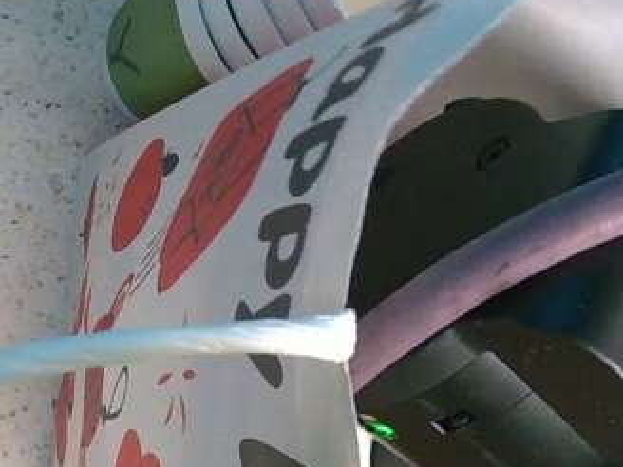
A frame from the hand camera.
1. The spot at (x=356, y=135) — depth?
Approx. 9.9 cm.
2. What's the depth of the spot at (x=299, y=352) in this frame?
Approx. 8.7 cm.
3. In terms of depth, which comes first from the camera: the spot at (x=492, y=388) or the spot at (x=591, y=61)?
The spot at (x=492, y=388).
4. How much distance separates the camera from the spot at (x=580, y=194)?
Approx. 9.0 cm.
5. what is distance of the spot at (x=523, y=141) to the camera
Approx. 10.7 cm.
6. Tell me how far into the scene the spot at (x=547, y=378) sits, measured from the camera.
Approx. 9.3 cm.
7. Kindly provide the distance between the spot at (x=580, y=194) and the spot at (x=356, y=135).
Approx. 2.9 cm.
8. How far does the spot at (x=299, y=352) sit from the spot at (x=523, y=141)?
Approx. 4.6 cm.
